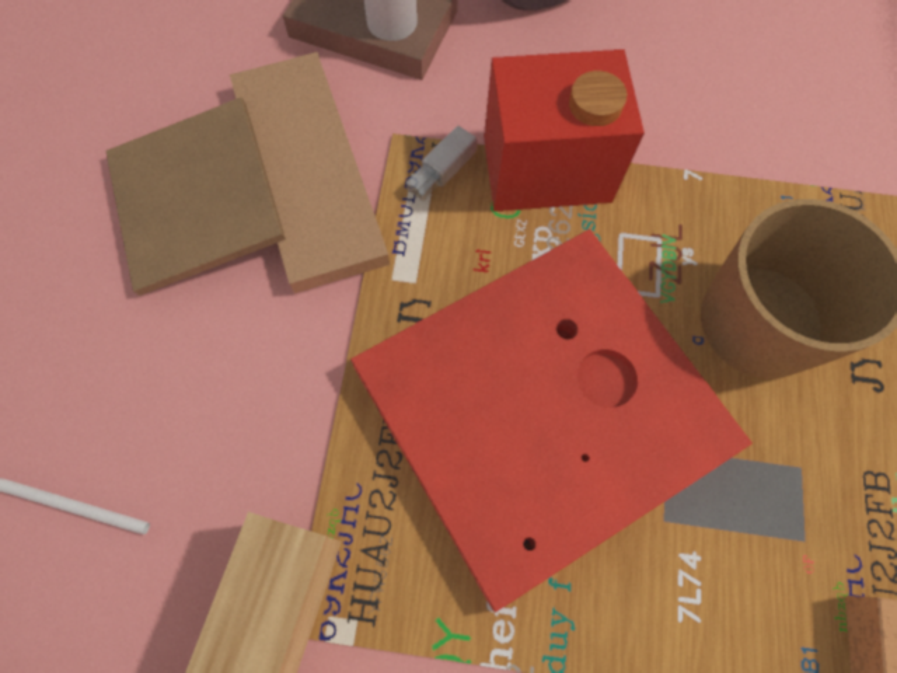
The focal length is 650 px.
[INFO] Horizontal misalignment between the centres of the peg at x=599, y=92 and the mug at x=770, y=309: 4.9 in
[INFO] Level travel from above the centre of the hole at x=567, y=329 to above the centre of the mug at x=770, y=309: 4.1 in
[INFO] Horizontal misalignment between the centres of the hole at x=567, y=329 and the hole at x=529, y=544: 4.0 in
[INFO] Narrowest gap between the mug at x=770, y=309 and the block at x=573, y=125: 2.5 in
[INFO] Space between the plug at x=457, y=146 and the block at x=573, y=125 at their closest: 0.2 in
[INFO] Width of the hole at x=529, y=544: 0.2 in
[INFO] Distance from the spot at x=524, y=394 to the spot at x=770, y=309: 5.4 in
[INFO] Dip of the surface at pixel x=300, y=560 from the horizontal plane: 0°
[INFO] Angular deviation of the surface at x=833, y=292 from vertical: 6°
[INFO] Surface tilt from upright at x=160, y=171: 81°
